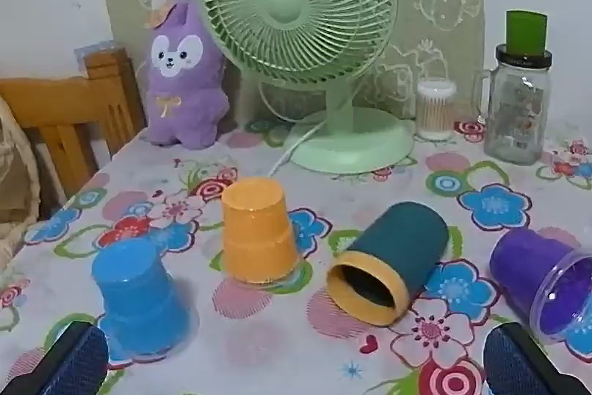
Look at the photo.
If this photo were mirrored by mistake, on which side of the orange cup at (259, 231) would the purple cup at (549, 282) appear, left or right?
left
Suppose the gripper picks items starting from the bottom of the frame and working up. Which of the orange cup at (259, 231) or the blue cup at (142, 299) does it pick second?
the orange cup
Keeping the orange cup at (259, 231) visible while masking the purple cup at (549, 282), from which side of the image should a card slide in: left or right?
right
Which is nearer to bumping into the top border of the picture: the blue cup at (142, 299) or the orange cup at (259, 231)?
the orange cup
